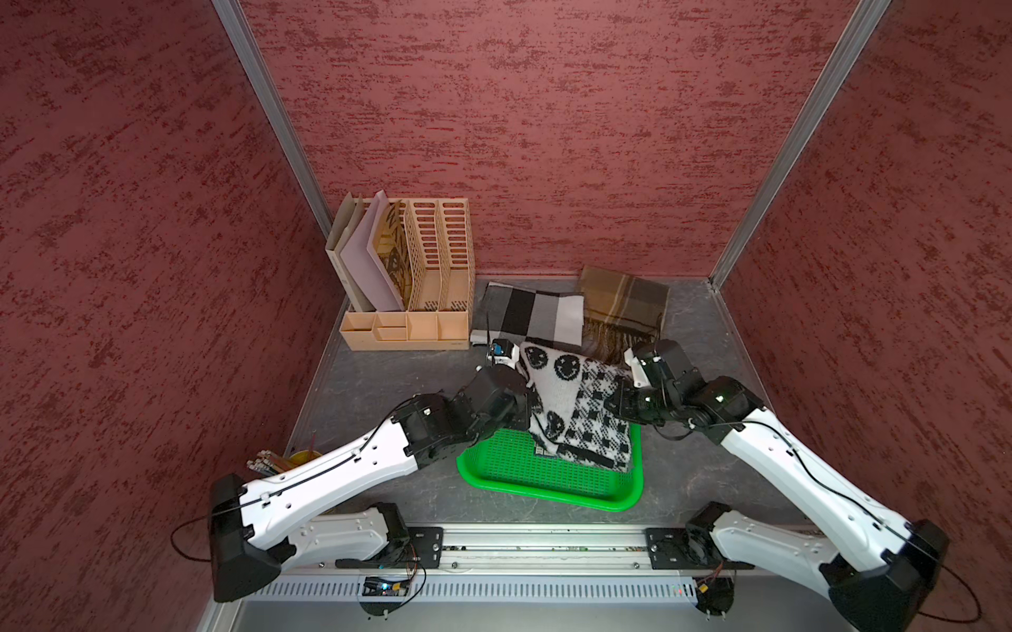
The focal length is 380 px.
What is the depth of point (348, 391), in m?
0.976
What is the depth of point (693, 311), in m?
1.162
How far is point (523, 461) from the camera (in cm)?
86.5
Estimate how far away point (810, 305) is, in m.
0.884
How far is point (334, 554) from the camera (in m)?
0.559
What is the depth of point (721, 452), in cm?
88.5
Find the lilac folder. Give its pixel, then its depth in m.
(376, 289), 1.012 m
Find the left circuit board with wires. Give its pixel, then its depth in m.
(373, 586), 0.731 m
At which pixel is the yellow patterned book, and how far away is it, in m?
(390, 248), 1.012 m
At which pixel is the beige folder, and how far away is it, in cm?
(358, 302), 99.3 cm
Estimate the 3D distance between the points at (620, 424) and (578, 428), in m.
0.085
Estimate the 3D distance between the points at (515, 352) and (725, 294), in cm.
91.8
